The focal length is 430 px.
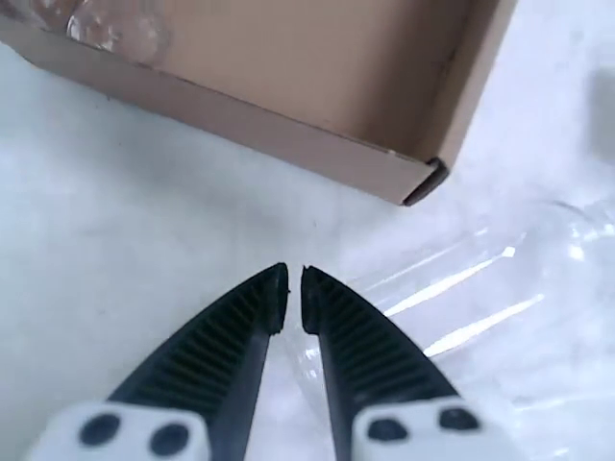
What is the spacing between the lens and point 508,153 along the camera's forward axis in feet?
0.535

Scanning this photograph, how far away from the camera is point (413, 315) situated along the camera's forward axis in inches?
6.08

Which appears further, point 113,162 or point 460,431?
point 113,162

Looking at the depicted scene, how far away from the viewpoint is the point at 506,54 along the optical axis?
16.9 cm

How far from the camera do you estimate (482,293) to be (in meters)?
0.155

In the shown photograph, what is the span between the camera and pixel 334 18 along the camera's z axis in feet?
0.574

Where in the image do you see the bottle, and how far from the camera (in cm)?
(480, 289), 15.5 cm

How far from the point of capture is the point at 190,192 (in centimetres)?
15.9

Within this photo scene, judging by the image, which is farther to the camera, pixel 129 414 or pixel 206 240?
pixel 206 240

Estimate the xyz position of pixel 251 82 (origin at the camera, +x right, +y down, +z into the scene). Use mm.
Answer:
(-26, -59, 171)

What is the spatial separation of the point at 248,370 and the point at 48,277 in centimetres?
9.8

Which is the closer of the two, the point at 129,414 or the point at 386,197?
the point at 129,414

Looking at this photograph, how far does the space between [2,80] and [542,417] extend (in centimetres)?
23.4

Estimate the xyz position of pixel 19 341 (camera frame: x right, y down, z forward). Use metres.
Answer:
(-0.105, 0.039, 0.154)

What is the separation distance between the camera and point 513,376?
154 millimetres

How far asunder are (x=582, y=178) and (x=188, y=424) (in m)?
0.160

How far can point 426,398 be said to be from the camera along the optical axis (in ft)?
0.277
